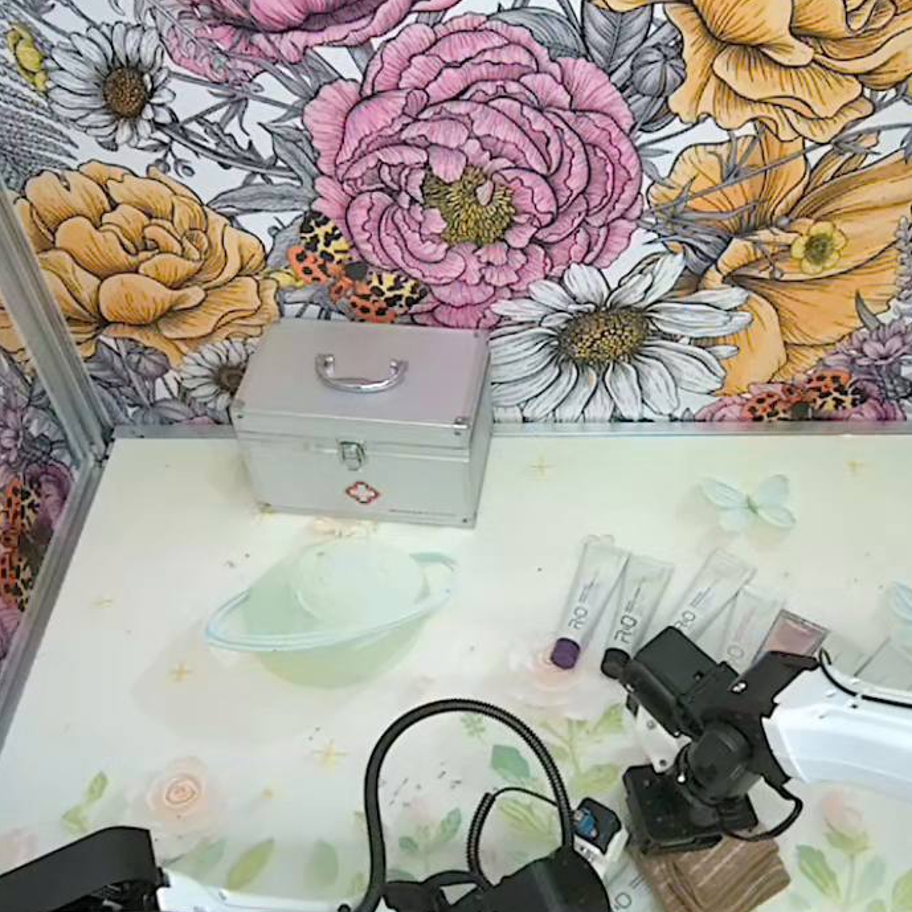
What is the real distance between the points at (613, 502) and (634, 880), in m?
0.450
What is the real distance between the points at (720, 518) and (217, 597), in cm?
56.9
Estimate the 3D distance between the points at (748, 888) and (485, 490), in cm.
52.9
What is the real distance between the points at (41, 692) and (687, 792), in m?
0.664
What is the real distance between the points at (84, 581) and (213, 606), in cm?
15.7
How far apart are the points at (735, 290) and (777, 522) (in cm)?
26.7
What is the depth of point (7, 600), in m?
1.082
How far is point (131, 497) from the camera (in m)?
1.171
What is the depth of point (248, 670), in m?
1.026
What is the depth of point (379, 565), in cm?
111.6
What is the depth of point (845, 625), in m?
1.056
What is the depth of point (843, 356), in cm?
119.7
